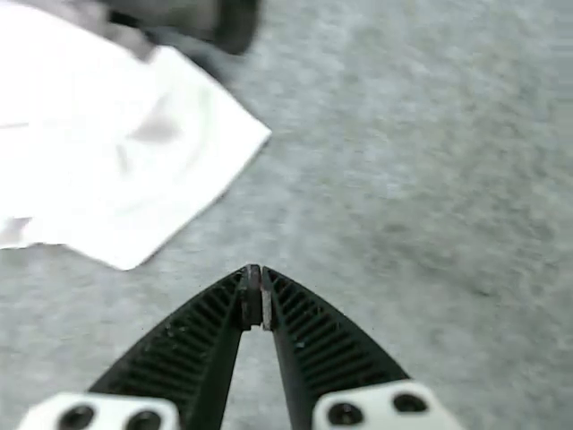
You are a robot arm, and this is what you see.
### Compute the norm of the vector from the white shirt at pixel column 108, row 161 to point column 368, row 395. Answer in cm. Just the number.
17.0

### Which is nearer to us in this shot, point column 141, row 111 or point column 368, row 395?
point column 368, row 395

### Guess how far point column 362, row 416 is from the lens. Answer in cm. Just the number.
7.3

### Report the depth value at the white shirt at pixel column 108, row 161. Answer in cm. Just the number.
20.1

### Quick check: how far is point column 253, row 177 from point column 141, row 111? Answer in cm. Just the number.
6.3

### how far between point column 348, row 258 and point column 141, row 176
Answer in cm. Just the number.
10.9

